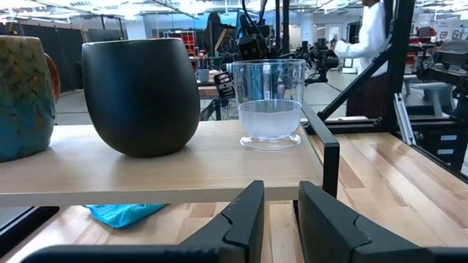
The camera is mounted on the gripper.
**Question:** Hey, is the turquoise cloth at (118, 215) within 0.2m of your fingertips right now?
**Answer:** no

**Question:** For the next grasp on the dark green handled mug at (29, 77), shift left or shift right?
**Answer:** left

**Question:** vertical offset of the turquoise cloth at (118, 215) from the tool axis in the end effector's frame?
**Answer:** down 0.176m

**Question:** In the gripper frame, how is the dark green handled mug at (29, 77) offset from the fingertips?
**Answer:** left 0.229m, up 0.035m and forward 0.156m

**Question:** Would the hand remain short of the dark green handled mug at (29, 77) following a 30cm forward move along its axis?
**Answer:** no

